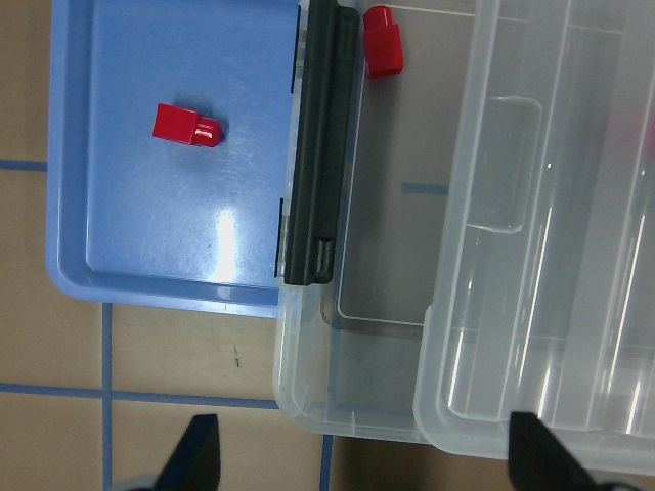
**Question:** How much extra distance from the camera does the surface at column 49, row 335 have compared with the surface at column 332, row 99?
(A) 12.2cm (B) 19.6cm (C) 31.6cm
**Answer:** B

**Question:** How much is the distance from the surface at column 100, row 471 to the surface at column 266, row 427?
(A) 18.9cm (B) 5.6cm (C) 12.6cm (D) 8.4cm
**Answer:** A

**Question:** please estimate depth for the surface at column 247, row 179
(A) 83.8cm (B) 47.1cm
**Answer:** B

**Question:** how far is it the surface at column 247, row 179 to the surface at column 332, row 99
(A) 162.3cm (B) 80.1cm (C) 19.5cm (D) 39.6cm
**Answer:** C

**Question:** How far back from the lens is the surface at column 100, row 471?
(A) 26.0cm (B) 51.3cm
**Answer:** B

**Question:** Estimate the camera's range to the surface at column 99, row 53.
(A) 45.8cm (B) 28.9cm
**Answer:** A

